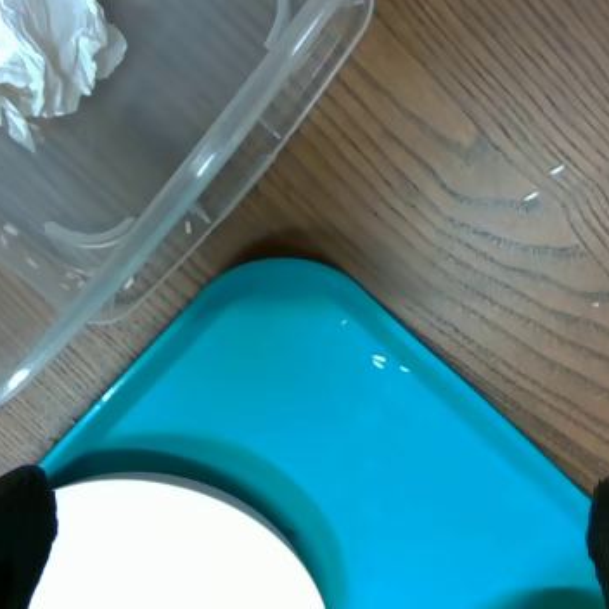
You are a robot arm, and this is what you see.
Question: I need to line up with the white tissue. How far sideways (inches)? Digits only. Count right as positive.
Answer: -4.0

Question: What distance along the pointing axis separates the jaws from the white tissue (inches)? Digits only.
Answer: 5.4

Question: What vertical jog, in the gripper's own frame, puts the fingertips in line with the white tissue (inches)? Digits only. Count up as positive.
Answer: +2.6

